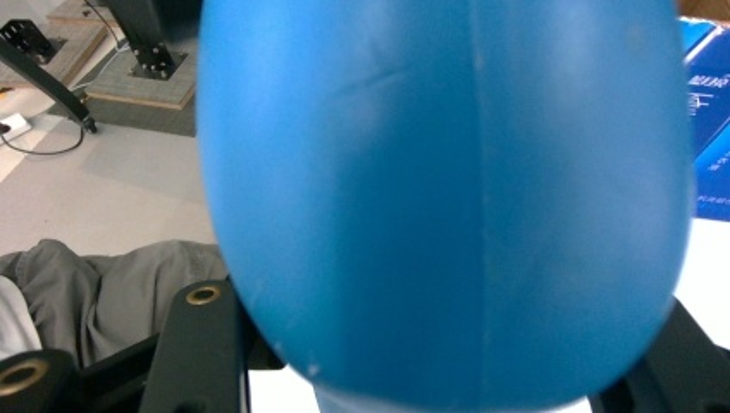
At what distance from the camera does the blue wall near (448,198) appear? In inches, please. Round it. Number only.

2

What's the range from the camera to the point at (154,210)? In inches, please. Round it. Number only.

44

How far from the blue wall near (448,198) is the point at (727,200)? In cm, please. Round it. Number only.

36

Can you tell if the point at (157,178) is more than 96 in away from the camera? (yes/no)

no

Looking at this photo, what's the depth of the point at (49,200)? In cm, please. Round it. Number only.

115

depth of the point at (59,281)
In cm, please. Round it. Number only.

37

